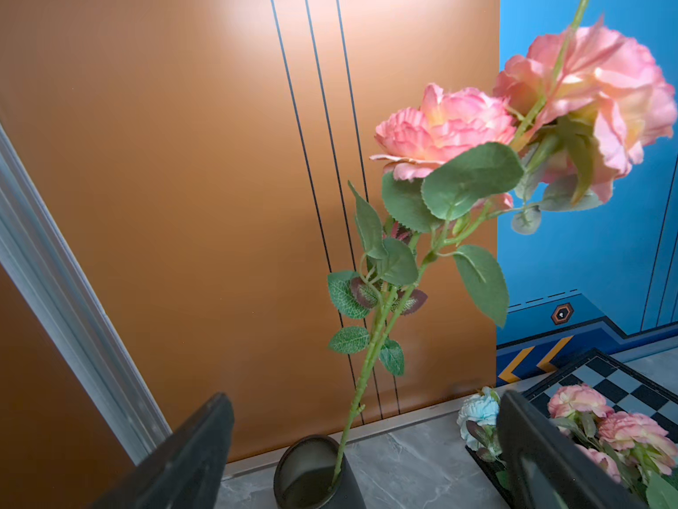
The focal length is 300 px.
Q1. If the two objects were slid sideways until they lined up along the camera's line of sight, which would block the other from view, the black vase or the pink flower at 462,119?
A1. The pink flower.

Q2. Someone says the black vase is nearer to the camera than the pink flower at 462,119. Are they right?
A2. No.

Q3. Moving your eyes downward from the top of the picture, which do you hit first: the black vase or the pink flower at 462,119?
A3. The pink flower.

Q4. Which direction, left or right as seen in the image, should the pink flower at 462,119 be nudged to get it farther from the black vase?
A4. Right.

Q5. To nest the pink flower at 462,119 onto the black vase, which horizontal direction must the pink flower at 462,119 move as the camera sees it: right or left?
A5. Left.

